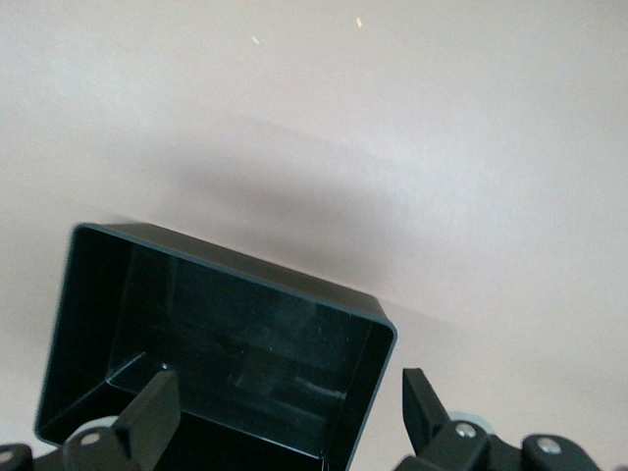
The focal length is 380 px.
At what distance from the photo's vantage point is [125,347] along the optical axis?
0.46 m

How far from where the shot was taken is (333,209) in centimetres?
42.5

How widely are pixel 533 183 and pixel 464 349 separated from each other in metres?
0.20

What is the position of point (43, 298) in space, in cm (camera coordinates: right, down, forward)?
(-35.0, 7.9, 48.2)

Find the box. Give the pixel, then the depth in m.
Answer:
(227, 334), 0.446 m

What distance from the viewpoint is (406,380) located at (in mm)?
140

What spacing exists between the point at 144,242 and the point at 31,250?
269 mm

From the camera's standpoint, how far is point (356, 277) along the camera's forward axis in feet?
1.42

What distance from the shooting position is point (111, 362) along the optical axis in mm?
454

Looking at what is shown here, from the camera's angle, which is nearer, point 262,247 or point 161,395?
point 161,395

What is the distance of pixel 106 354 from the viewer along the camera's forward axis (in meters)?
0.44

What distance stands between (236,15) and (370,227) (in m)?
0.27

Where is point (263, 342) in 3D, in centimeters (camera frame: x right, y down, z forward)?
(-6.2, 12.4, 44.3)

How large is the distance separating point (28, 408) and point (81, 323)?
24.3 cm

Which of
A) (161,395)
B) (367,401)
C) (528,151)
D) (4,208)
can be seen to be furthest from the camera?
(4,208)

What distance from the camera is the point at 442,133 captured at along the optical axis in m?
0.40

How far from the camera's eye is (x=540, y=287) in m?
0.41

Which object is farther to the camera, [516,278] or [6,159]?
[6,159]
